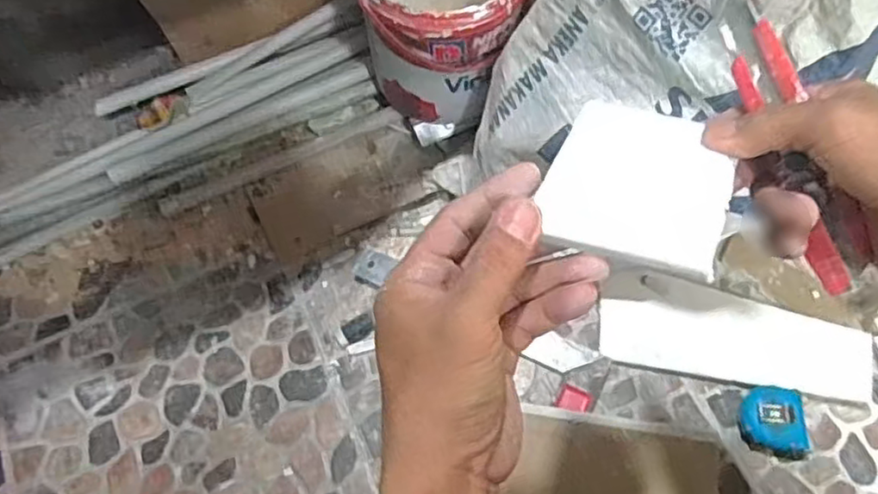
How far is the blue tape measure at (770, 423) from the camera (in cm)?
68.7
